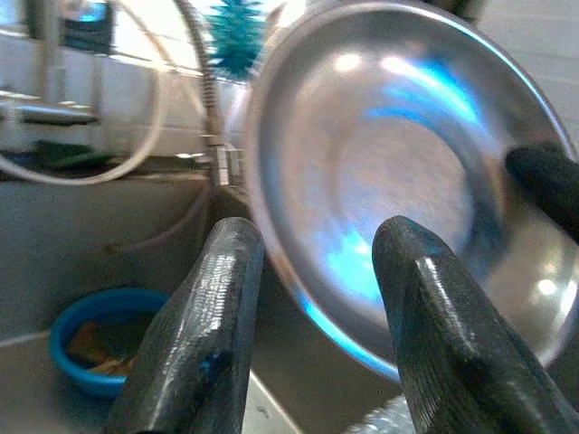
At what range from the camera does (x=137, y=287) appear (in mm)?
522

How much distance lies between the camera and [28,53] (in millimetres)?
377

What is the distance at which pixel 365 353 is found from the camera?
0.413ft

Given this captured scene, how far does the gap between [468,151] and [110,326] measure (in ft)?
1.54

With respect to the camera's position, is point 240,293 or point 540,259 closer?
point 240,293

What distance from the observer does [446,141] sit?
0.20 m

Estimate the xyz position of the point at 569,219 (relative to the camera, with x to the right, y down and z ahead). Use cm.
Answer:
(12.7, 0.1, 16.1)

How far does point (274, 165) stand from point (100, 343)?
415 mm

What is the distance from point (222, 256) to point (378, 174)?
0.12m

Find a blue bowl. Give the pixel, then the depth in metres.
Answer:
[91,338], 0.449 metres

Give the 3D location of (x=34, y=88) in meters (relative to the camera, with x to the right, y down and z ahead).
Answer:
(-0.272, -0.136, 0.379)

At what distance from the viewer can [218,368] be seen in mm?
55

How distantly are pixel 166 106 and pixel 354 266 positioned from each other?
16.69 inches

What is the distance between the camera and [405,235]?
0.280 feet

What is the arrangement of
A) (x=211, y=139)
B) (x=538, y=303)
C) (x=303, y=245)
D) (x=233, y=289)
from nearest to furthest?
1. (x=233, y=289)
2. (x=303, y=245)
3. (x=538, y=303)
4. (x=211, y=139)

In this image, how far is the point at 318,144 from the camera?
170 millimetres

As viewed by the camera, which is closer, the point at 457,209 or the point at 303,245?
the point at 303,245

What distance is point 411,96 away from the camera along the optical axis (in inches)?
7.69
